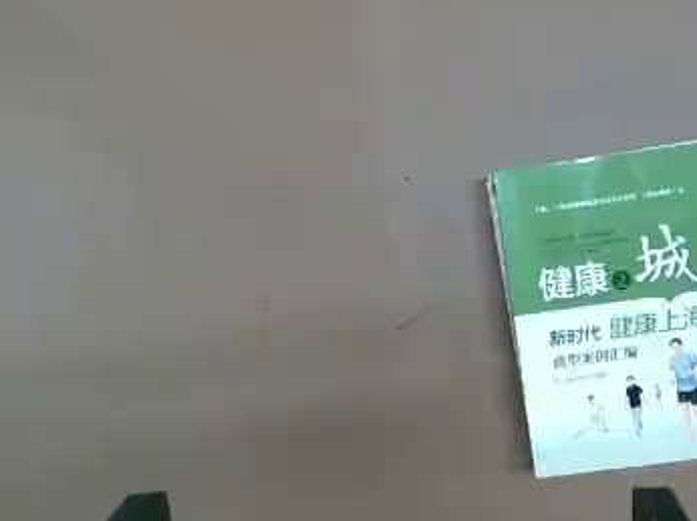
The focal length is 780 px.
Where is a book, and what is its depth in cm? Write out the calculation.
Position in the image: (613, 246)
Edges: (601, 158), (644, 465)
Size in pixels = √((644 - 601)² + (465 - 158)²) = 310 px
Physical size ≈ 23.8 cm
Distance = focal length · physical size / size in pixels = 780 · 23.8 / 310 = 59.9 cm
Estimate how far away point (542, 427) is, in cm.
60.0
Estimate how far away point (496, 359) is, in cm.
63.9
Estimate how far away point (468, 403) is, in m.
0.639
